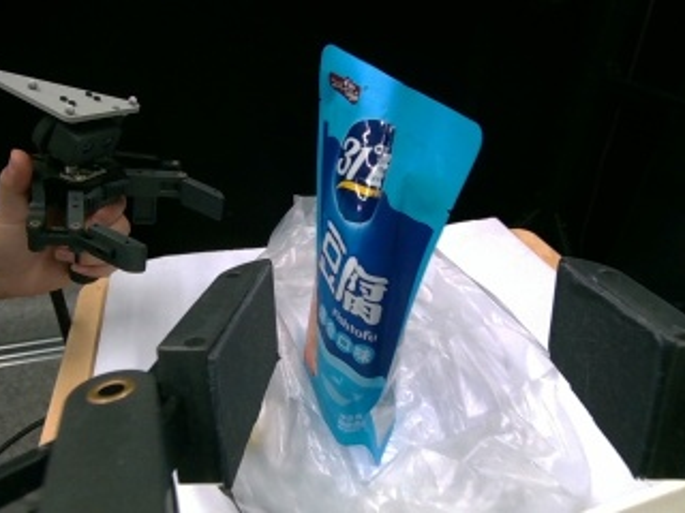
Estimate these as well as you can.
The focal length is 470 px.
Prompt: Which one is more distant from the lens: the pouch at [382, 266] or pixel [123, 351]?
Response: Pixel [123, 351].

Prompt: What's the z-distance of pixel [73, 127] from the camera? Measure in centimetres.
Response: Around 33.4 centimetres.

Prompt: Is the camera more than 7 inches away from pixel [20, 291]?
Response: Yes.

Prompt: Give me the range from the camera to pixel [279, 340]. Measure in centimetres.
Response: Around 32.2 centimetres.

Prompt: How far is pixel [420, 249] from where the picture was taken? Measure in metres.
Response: Around 0.233 metres.

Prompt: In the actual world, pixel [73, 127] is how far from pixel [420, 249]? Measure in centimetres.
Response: Around 26.2 centimetres.

